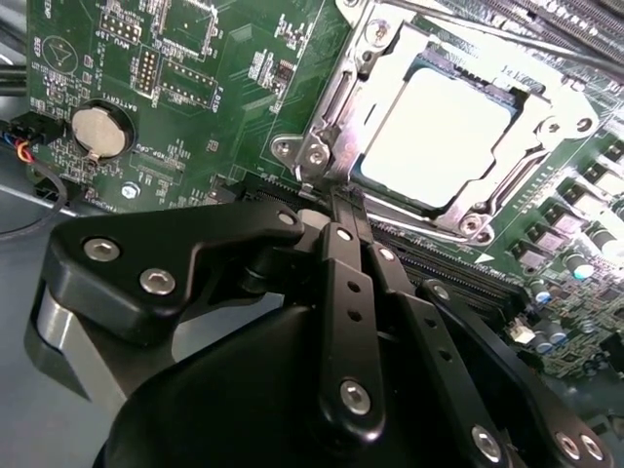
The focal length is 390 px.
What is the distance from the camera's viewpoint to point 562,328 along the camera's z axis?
0.192m

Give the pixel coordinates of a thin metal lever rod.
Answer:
(487, 33)

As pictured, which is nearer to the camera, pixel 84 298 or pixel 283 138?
pixel 84 298

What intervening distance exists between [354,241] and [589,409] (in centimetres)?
19.0

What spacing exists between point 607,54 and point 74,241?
0.160 meters

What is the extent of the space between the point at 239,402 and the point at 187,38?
0.119 meters

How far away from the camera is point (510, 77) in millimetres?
127

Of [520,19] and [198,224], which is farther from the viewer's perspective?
[520,19]

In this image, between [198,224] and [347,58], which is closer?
[198,224]

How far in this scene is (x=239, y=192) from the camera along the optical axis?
14.4 centimetres

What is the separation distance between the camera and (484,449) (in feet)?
0.207

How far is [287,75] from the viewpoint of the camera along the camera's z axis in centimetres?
13.4

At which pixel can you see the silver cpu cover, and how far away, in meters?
(336, 108), 0.134 meters

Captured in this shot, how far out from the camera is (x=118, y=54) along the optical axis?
0.439ft

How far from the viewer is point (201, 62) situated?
0.134m

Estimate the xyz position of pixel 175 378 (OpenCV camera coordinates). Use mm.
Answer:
(-22, 24, 62)

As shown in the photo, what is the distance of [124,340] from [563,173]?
0.523ft

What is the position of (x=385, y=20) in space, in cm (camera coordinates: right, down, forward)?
(2.3, -6.5, 11.8)

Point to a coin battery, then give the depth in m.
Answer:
(102,130), 0.143 m

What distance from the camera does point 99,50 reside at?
134 mm
